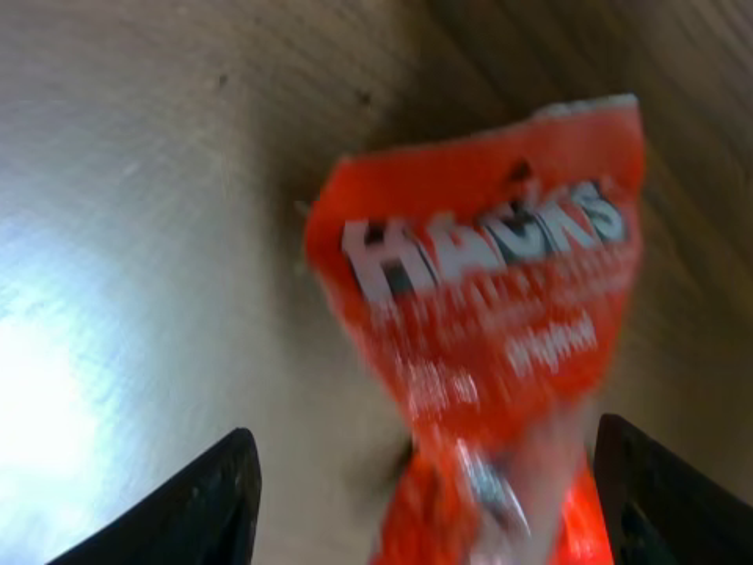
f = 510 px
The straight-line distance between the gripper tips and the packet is 0.039 meters.
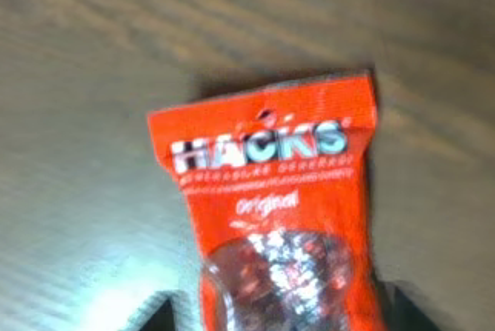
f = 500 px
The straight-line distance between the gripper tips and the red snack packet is 0.152 meters.
